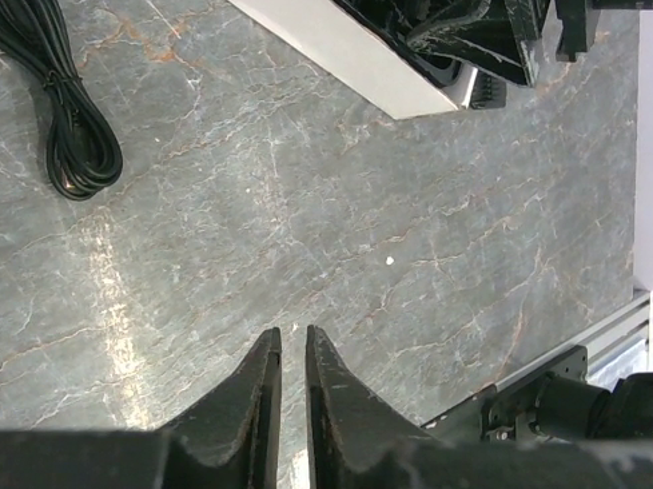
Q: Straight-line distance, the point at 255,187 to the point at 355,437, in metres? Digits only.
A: 0.259
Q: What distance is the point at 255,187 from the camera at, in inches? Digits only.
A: 12.7
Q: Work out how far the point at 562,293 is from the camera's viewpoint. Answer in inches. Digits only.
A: 23.3
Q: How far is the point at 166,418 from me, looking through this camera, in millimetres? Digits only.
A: 294
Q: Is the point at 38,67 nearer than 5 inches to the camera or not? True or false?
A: false
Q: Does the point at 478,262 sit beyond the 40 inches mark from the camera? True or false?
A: false
